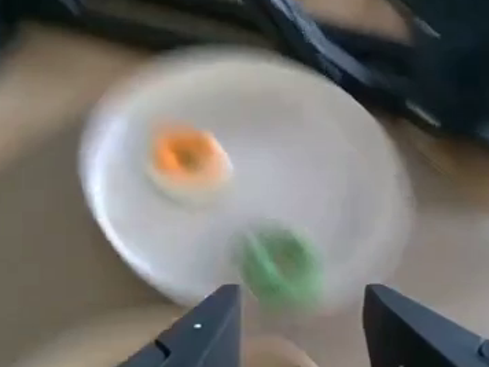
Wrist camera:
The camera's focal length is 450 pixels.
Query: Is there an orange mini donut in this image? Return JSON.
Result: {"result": true}
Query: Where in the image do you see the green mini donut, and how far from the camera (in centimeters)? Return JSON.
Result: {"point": [280, 260], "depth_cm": 25.0}
